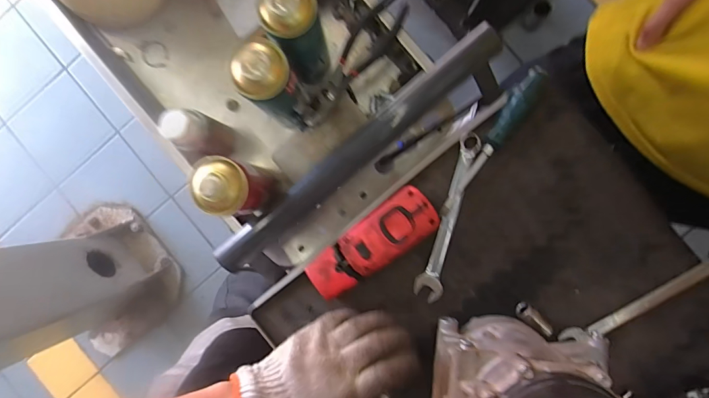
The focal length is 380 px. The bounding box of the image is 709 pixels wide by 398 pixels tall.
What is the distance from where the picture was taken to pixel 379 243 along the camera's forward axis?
428 millimetres

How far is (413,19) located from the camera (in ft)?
4.199

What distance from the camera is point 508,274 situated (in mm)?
449

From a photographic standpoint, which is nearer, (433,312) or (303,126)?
(433,312)

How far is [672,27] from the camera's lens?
0.406 metres

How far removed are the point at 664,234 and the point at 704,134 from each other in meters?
0.117

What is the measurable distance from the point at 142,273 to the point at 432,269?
1150 mm

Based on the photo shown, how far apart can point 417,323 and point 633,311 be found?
25.1 centimetres

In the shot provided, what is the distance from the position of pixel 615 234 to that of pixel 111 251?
1291 millimetres

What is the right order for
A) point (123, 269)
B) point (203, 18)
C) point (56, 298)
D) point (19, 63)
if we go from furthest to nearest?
point (19, 63), point (123, 269), point (56, 298), point (203, 18)

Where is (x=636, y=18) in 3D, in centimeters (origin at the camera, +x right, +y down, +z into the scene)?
(32.7, -20.9, 44.7)

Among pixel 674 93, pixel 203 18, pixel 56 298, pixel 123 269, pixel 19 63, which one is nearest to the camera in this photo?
pixel 674 93

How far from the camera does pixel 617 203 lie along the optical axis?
44.1cm

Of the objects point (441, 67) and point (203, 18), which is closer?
point (441, 67)

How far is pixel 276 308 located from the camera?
18.25 inches

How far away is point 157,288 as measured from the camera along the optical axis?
128.1 cm

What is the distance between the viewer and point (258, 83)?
38.6 centimetres

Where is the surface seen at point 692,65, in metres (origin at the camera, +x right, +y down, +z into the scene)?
(0.357, -0.141, 0.407)

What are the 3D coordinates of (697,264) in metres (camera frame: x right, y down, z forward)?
(0.389, 0.075, 0.434)

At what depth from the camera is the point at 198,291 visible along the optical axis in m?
1.281

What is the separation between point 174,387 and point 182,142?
0.959ft

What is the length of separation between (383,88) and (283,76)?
196 millimetres
